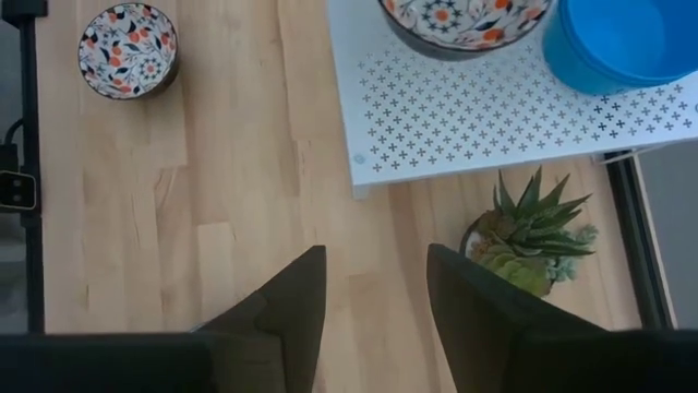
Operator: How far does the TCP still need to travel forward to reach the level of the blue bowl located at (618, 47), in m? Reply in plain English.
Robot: The approach depth from the fingertips to the blue bowl located at (618, 47) is about 0.236m.
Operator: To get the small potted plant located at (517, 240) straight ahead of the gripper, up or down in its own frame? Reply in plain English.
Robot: In gripper coordinates, pointing straight at the small potted plant located at (517, 240) requires the gripper to move down.
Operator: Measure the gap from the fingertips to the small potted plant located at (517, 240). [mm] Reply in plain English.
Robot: The gap from the gripper tips to the small potted plant located at (517, 240) is around 281mm.
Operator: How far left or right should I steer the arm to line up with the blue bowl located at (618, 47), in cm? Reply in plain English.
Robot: The left-right offset of the blue bowl located at (618, 47) with respect to the end effector is 22.7cm to the right.
